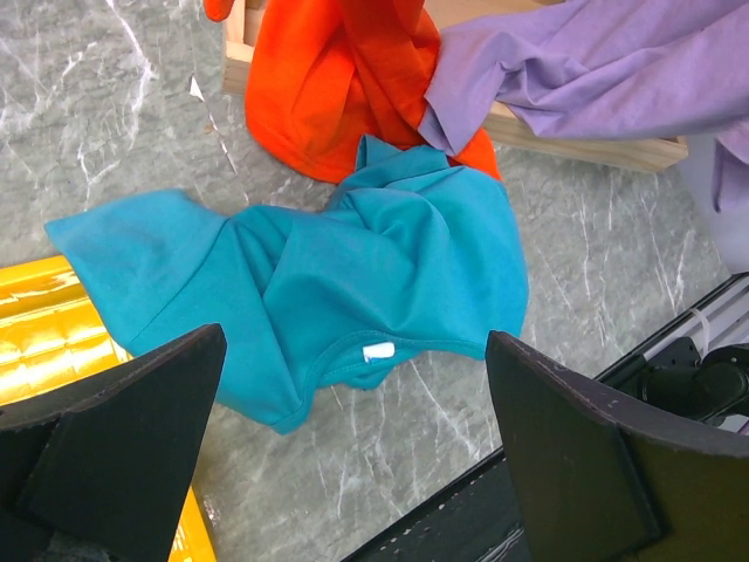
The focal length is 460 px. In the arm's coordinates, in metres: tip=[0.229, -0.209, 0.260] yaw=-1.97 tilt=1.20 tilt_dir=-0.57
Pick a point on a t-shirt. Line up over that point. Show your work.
T-shirt: pixel (351, 281)
Where the gripper would land: (258, 377)
Gap right in the picture: about 0.058 m
Gap up in the picture: about 0.069 m
Picture right, in the arm's axes = (cos(yaw), sin(yaw)) = (cos(-1.97), sin(-1.97)) = (-0.389, -0.921)
Picture up, in the arm's axes = (-sin(yaw), cos(yaw)) = (0.921, -0.389)
Move = gap right * picture right + gap up * picture up = 0.058 * (-0.389, -0.921) + 0.069 * (0.921, -0.389) = (0.041, -0.080) m
Target = tip + move = (0.229, -0.209) + (0.041, -0.080) = (0.270, -0.289) m
Distance to move = sqrt(0.041^2 + (-0.080)^2) = 0.090 m
Lined up before moving (within 0.02 m)? 0.090 >= 0.02, so no
